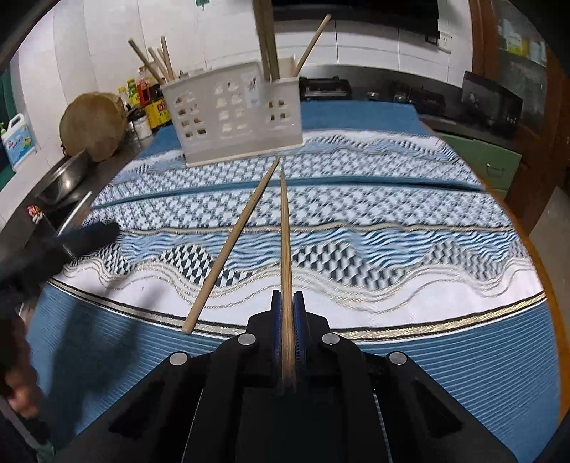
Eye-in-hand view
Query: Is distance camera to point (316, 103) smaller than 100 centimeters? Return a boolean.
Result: True
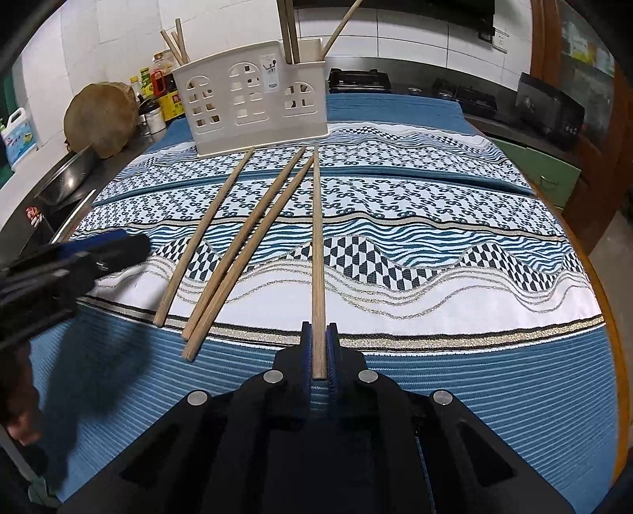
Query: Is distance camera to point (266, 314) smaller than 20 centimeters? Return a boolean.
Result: True
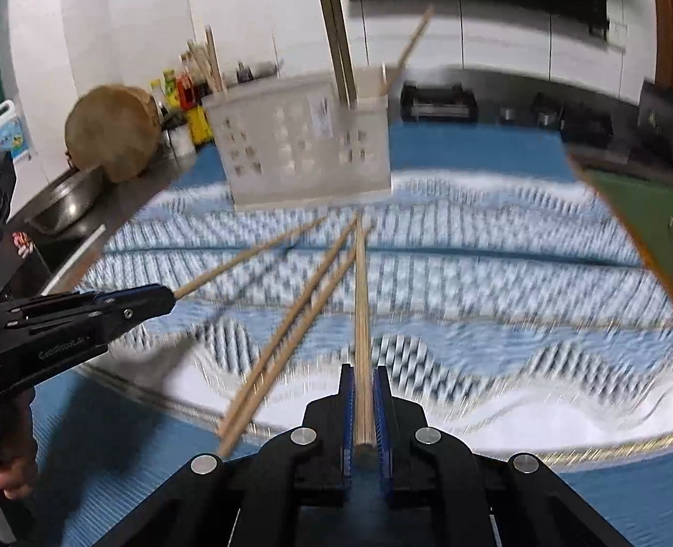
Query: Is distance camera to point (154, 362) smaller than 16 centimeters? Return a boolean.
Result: False
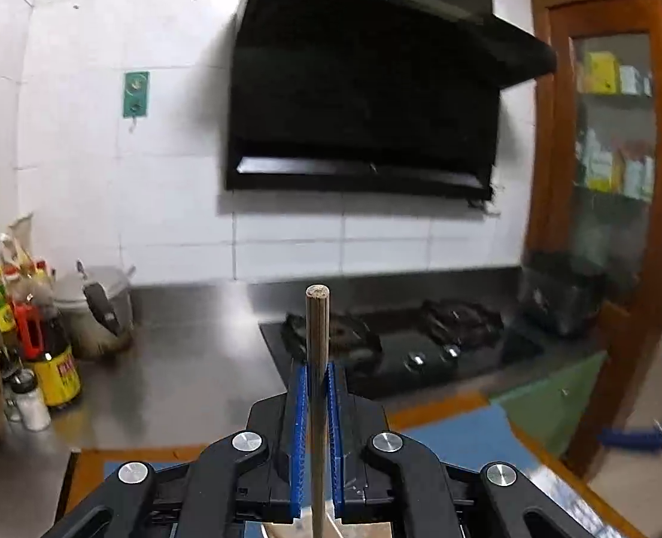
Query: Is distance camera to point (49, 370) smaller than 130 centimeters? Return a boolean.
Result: True
